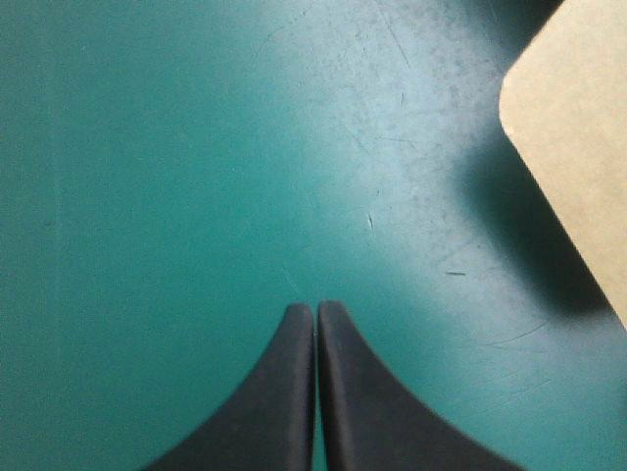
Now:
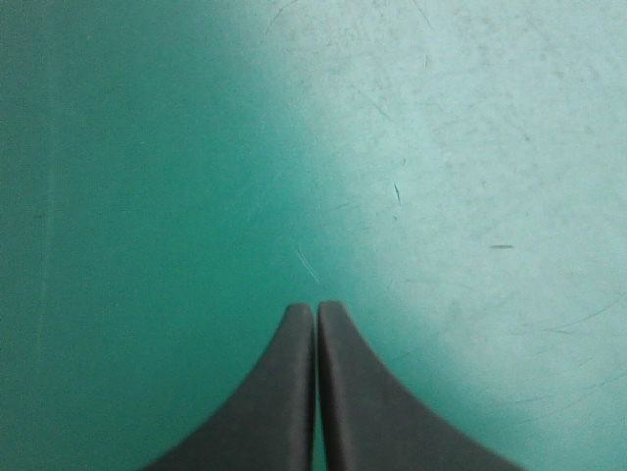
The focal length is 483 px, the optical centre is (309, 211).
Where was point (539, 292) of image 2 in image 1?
[482, 314]
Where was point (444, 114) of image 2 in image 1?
[415, 151]
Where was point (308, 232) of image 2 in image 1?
[292, 251]
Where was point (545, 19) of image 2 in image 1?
[510, 66]
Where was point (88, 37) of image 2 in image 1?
[83, 47]
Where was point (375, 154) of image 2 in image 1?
[353, 184]
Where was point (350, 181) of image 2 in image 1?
[330, 207]
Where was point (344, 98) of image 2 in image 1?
[327, 129]
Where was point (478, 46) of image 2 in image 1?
[449, 88]
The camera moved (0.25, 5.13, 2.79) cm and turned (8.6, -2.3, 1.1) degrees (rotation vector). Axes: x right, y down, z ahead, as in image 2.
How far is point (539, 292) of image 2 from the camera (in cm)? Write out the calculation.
Match in image 1: (482, 314)
Lens distortion: small
Corrected for the turn = (482, 314) rotated by (-8.6, 2.3, -1.1) degrees = (515, 391)
Shift in y = 391 - 292 = 99 px
Pixels from centre = 391 - 211 = 180 px
Depth = (focal length · move down - pixels from centre · move ahead) / shift = (483 · 5.13 - 180 · 2.79) / 99 = (2477.79 - 502.2) / 99 = 1975.59 / 99 = 20.0 cm
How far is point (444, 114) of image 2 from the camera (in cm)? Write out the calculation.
Match in image 1: (415, 151)
Lens distortion: small
Corrected for the turn = (415, 151) rotated by (-8.6, 2.3, -1.1) degrees = (434, 221)
Shift in y = 221 - 114 = 107 px
Pixels from centre = 221 - 211 = 10 px
Depth = (focal length · move down - pixels from centre · move ahead) / shift = (483 · 5.13 - 10 · 2.79) / 107 = (2477.79 - 27.9) / 107 = 2449.89 / 107 = 22.9 cm
